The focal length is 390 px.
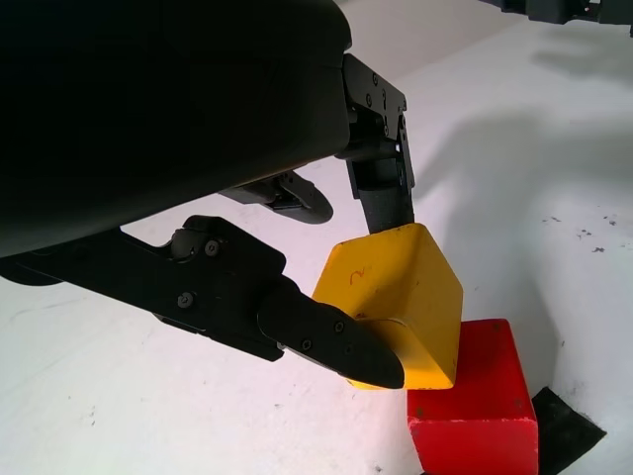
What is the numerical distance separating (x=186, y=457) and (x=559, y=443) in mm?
193

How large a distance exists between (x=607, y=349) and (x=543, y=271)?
57mm

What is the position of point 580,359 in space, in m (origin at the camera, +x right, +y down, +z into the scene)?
(0.131, 0.062, 0.190)

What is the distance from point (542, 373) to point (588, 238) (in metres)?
0.100

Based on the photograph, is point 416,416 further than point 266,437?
No

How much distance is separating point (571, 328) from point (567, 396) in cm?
3.9

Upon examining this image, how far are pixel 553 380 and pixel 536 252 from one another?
0.286ft

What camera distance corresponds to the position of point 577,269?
0.227m

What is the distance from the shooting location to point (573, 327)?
20.3 cm

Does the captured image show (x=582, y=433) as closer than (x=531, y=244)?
Yes

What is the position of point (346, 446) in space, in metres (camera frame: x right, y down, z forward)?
(0.016, 0.109, 0.198)

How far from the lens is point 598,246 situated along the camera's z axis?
23.3cm

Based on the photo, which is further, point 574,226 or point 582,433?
point 574,226

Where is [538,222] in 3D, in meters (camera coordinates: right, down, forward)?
(0.153, -0.008, 0.264)

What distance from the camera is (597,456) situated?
0.526 feet

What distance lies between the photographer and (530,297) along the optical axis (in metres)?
0.225

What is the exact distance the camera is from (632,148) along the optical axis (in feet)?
0.923

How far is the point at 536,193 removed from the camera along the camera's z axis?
0.284m

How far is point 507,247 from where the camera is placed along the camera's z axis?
257 mm

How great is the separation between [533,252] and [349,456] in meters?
0.167

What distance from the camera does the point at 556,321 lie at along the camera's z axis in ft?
0.685
